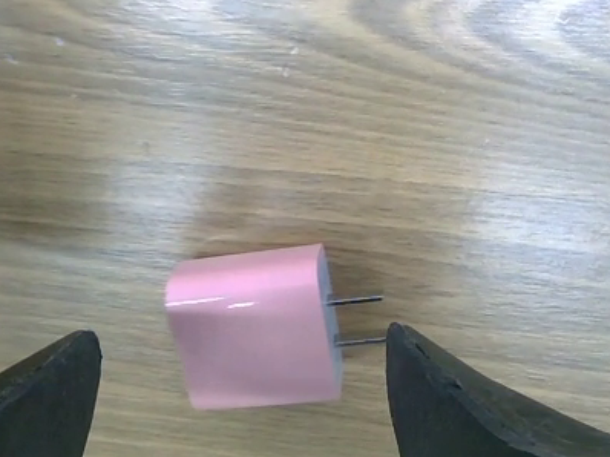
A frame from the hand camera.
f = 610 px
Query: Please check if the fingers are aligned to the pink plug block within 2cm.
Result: Yes
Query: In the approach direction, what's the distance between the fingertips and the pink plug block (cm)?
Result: 1.0
